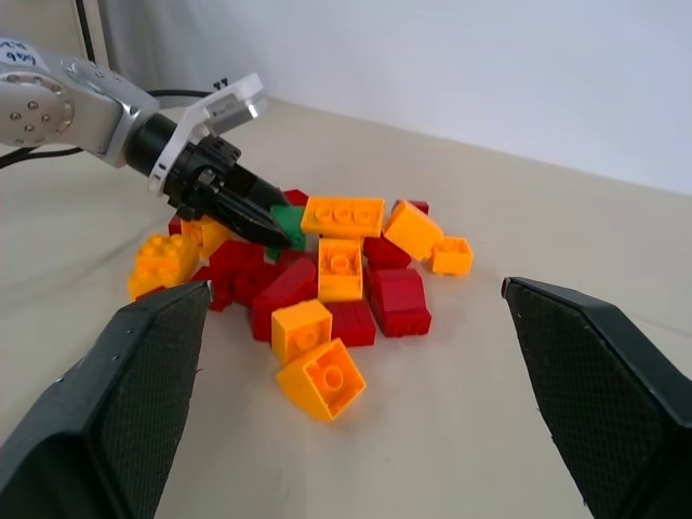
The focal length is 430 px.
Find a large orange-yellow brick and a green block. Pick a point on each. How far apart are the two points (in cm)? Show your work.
Large orange-yellow brick: at (412, 229), depth: about 33.7 cm
Green block: at (287, 215), depth: about 35.0 cm
Gap in the image plane: about 10.1 cm
Depth gap = 35.0 - 33.7 = 1.3 cm
Distance = sqrt(gap in the image plane^2 + depth gap^2) = sqrt(10.1^2 + 1.3^2) = 10.2 cm
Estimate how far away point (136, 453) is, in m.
0.06
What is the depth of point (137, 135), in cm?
30.2
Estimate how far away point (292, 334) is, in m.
0.24
